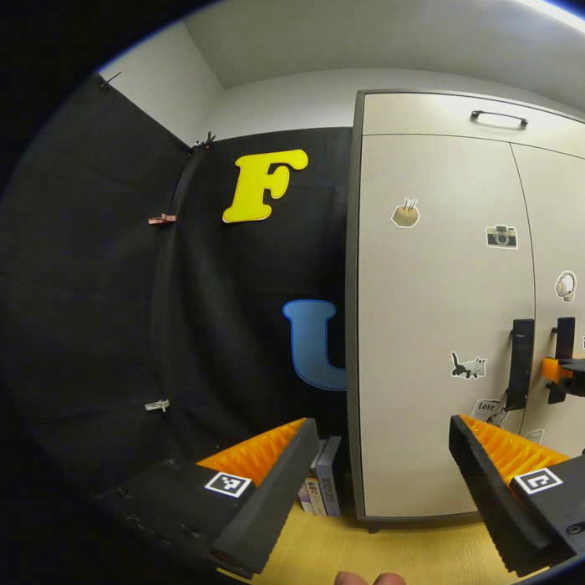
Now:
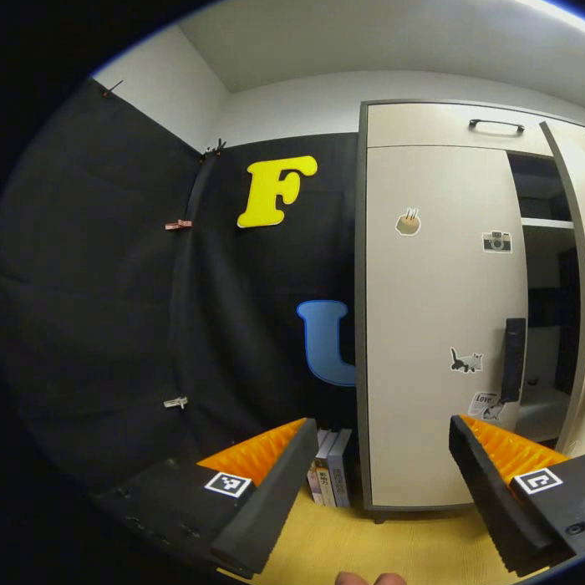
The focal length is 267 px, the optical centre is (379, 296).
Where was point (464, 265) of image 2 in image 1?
[466, 260]
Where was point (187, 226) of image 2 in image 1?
[171, 220]
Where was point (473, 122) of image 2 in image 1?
[475, 113]
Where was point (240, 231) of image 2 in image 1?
[225, 226]
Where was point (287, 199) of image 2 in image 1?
[275, 193]
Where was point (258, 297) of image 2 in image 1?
[243, 296]
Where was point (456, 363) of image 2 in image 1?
[457, 368]
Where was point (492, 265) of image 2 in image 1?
[496, 261]
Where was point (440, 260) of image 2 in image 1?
[441, 254]
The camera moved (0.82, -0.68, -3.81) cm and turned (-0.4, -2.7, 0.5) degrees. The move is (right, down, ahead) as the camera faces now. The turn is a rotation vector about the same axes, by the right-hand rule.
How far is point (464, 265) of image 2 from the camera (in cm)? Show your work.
Match in image 1: (466, 260)
Lens distortion: too large to triangulate
Estimated depth ≈ 37.5 cm
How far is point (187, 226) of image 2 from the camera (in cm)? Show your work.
Match in image 1: (171, 220)
Lens distortion: too large to triangulate
Estimated depth ≈ 70.4 cm
